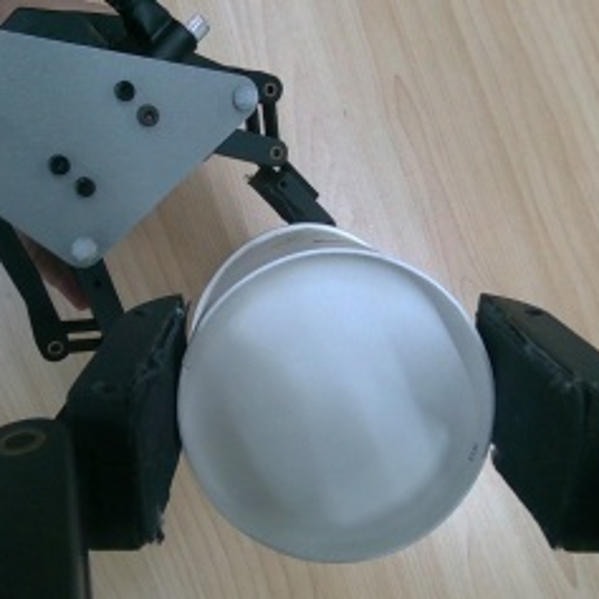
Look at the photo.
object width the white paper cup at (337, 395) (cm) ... 5.0
